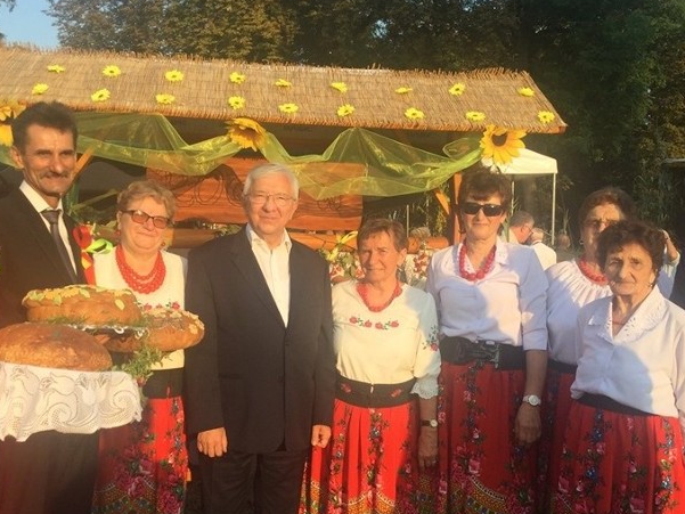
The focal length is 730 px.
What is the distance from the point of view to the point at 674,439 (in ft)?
9.29

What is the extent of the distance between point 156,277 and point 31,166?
0.72 meters

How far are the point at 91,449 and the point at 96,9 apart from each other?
2441 centimetres

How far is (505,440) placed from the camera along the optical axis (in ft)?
10.7

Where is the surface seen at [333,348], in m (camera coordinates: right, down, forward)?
(-0.04, 0.41, 3.27)

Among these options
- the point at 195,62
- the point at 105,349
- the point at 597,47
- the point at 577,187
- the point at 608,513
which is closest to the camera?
the point at 105,349

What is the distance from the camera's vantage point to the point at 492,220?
131 inches

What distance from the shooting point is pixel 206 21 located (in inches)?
790

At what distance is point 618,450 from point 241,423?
60.6 inches

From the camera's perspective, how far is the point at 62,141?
2.80 m

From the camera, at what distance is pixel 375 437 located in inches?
129

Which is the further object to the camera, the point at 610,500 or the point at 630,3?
the point at 630,3

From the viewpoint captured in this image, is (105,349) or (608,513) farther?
(608,513)

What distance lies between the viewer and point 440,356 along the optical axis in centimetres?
338

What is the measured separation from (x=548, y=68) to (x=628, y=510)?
22.2 meters

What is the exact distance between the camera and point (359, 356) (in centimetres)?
327

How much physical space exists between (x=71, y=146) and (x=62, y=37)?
944 inches

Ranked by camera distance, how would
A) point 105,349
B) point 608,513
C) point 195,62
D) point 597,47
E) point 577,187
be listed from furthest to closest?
point 577,187 > point 597,47 > point 195,62 > point 608,513 > point 105,349

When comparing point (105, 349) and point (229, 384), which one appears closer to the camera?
point (105, 349)

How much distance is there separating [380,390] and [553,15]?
71.9 feet

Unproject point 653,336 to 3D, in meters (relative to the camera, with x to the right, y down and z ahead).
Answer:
(1.22, 0.31, 2.86)

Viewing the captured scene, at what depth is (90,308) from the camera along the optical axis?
2452 mm

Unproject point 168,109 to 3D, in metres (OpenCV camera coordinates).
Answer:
(-1.55, -1.30, 6.55)
